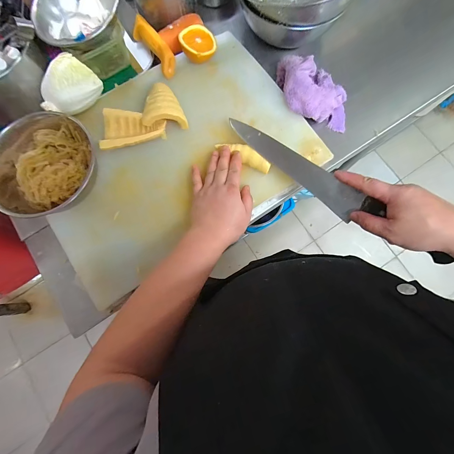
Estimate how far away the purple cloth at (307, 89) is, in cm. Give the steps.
Opposite edges: (280, 60), (345, 130)
Actual size ~ 18.3 cm
Size in pixels = sqrt((345 - 280)**2 + (130 - 60)**2) = 96 px
Focal length ~ 250 px
Depth = focal length * actual size / size in pixels = 250 * 18.3 / 96 = 47.7 cm
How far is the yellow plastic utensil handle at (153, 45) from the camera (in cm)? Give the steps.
Opposite edges: (135, 21), (175, 71)
Actual size ~ 12.4 cm
Size in pixels = sqrt((175 - 135)**2 + (71 - 21)**2) = 64 px
Depth = focal length * actual size / size in pixels = 250 * 12.4 / 64 = 48.4 cm
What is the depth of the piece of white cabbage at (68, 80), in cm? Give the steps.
Opposite edges: (40, 86), (103, 86)
Actual size ~ 11.0 cm
Size in pixels = 103 - 40 = 63 px
Depth = focal length * actual size / size in pixels = 250 * 11.0 / 63 = 43.7 cm
